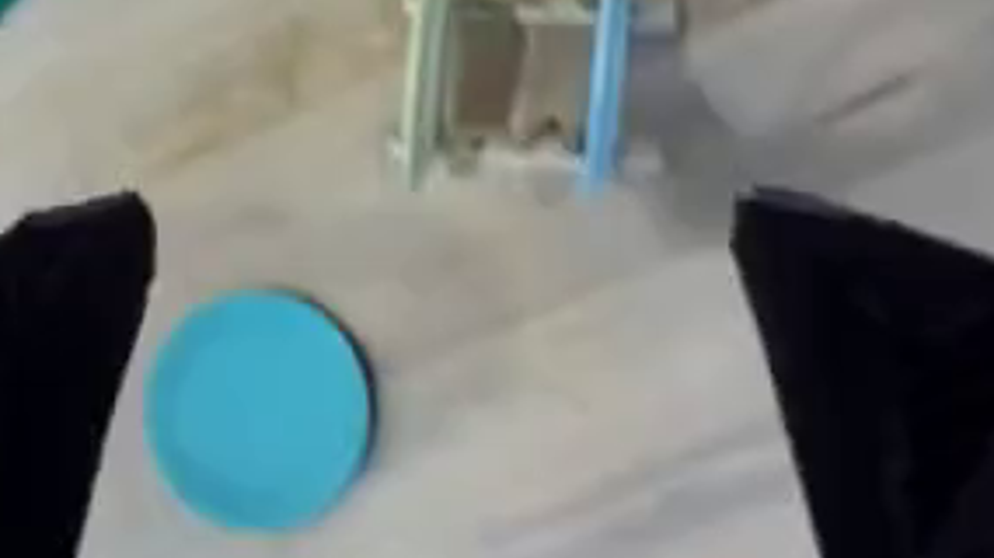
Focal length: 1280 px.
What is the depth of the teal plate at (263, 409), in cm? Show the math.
Real size ≈ 11.2 cm
Edge pixels: (259, 291), (259, 528)
Size in the image = 528 - 291 = 237 px
Depth = focal length × real size / size in the image = 1280 × 11.2 / 237 = 60.5 cm
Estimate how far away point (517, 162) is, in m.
0.579
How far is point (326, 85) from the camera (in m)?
0.622
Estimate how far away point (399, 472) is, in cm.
59.9
